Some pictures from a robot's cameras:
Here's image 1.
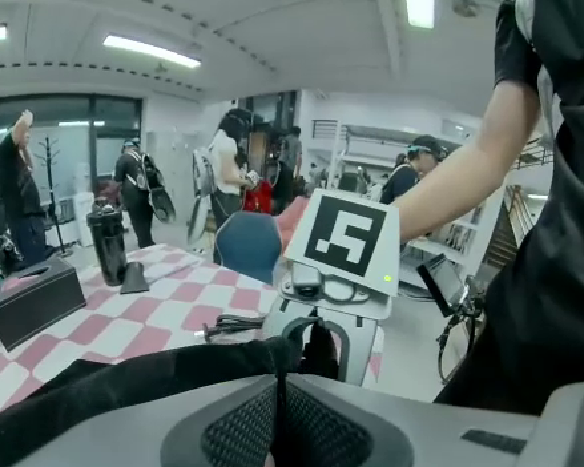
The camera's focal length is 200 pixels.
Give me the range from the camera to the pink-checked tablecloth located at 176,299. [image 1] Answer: 15.5 inches
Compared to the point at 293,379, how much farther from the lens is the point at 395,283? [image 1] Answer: 1.8 inches
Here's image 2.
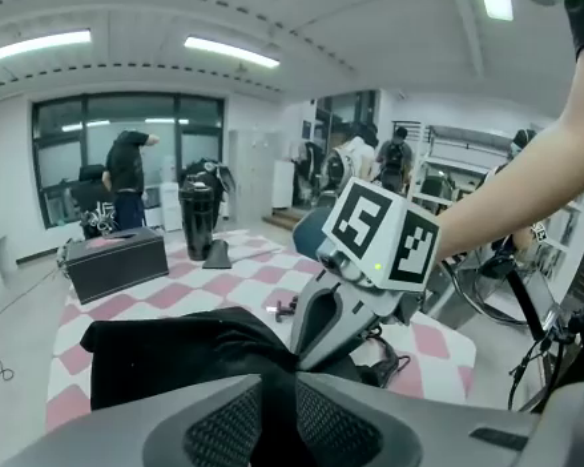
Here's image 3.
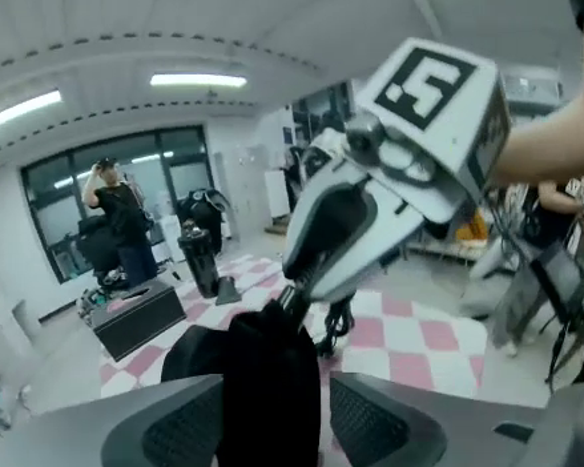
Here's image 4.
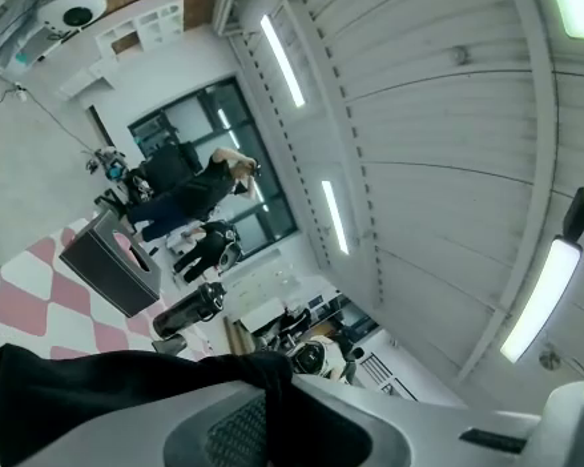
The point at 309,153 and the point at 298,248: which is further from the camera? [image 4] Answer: the point at 298,248
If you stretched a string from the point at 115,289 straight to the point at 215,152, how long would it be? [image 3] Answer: 118.6 inches
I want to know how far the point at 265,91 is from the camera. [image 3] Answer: 131.9 inches
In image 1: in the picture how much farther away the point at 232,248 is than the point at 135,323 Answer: 37.9 inches
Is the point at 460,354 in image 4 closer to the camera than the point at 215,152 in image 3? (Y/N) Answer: Y
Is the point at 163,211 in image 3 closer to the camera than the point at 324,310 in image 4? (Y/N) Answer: Y
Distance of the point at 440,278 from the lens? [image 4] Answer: 80.1 inches
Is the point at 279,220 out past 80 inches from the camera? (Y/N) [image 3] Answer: Y
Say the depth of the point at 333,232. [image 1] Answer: 6.0 inches
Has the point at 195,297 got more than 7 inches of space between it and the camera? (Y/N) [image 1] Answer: Y
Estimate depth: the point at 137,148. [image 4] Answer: 114.3 inches
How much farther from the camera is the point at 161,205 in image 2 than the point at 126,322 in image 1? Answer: 112.6 inches
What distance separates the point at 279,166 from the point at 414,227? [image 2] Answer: 167.3 inches
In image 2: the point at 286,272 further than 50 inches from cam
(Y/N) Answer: N
